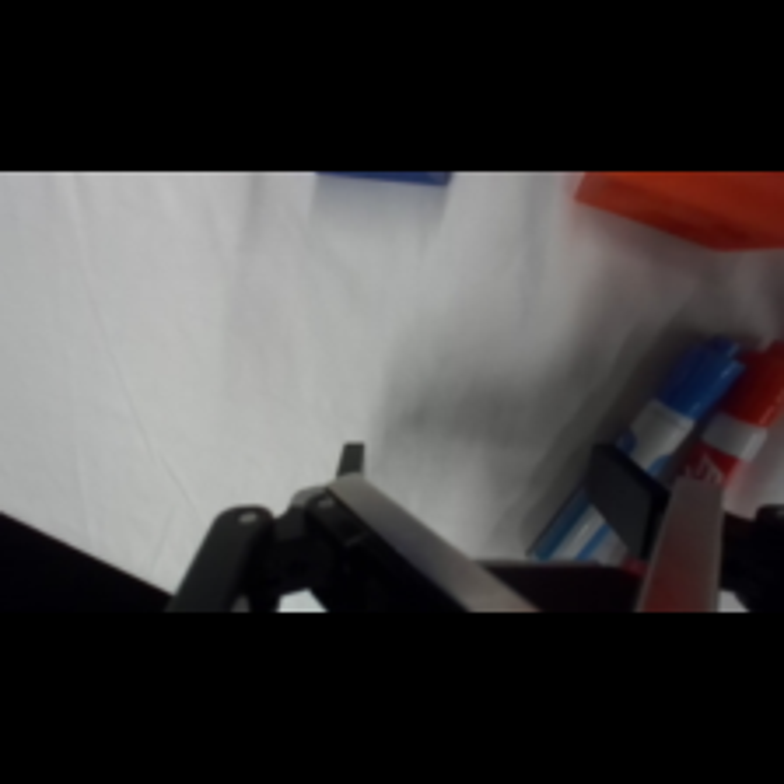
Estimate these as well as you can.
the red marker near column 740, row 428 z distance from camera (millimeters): 148
